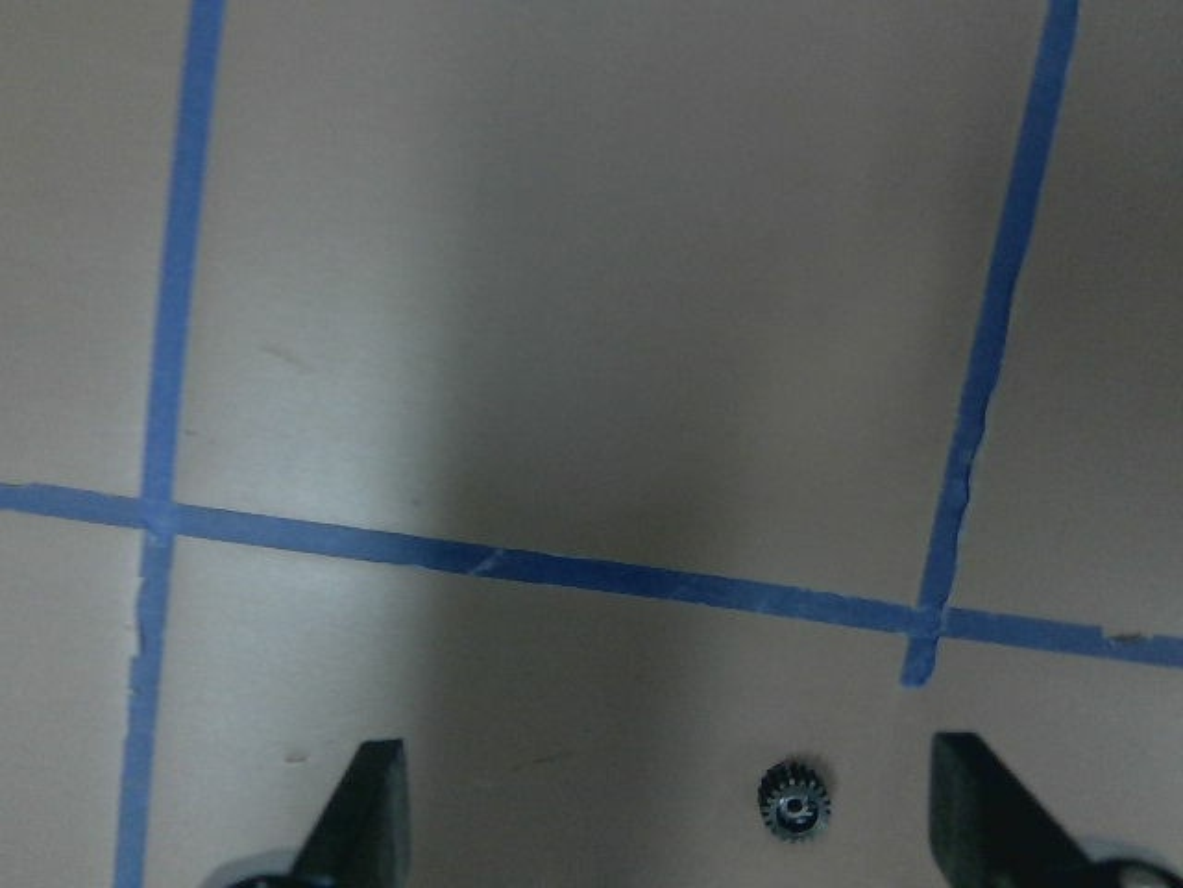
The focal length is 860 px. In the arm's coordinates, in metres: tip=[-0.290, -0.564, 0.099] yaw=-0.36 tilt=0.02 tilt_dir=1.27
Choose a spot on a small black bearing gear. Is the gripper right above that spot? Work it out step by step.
Small black bearing gear: pixel (795, 800)
Where the gripper would land: (639, 597)
Offset right in the picture ~ 0.048 m
Offset up in the picture ~ -0.066 m
Picture right, in the arm's axes = (cos(yaw), sin(yaw)) = (cos(-0.36), sin(-0.36)) = (0.936, -0.352)
Picture up, in the arm's axes = (-sin(yaw), cos(yaw)) = (0.352, 0.936)
Move = offset right * picture right + offset up * picture up = 0.048 * (0.936, -0.352) + (-0.066) * (0.352, 0.936) = (0.022, -0.079) m
Goal = tip + move = (-0.290, -0.564) + (0.022, -0.079) = (-0.268, -0.643) m
Distance to move = sqrt(0.022**2 + (-0.079)**2) = 0.082 m
Lined up (within 0.02 m)? 0.082 >= 0.02, so no
